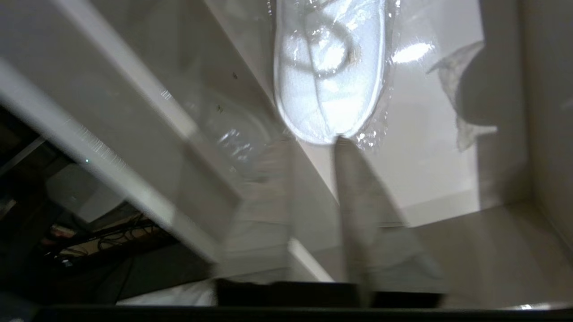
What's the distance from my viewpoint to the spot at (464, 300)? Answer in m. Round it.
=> 0.38m.
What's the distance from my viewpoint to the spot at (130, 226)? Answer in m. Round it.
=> 1.17m.
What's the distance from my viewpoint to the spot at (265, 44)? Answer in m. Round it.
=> 0.30m.
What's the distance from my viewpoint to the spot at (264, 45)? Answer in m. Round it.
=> 0.31m.
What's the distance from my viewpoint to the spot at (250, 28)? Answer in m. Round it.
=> 0.30m.
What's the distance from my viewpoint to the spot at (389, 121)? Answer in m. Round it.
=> 0.36m.
